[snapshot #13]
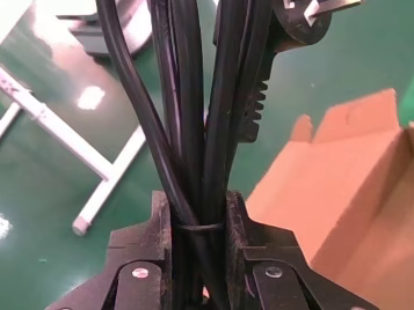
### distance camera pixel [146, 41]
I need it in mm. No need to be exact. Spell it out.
Two thousand four hundred forty-four millimetres

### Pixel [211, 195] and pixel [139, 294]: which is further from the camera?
Pixel [211, 195]

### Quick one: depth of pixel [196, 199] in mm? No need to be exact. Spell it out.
One hundred forty-eight millimetres

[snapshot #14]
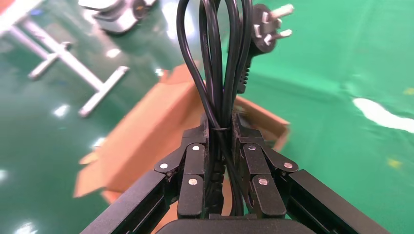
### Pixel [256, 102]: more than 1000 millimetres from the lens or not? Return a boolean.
False

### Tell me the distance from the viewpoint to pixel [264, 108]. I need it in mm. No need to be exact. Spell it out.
Four hundred eighteen millimetres

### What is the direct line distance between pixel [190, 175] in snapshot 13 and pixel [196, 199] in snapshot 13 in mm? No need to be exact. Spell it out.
Seven millimetres

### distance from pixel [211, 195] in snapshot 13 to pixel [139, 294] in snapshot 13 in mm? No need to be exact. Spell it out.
Forty-seven millimetres

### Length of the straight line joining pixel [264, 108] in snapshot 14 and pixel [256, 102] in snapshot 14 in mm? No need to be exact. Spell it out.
Twenty-one millimetres

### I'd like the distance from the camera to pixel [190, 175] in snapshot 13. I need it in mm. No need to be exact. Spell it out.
One hundred forty-seven millimetres

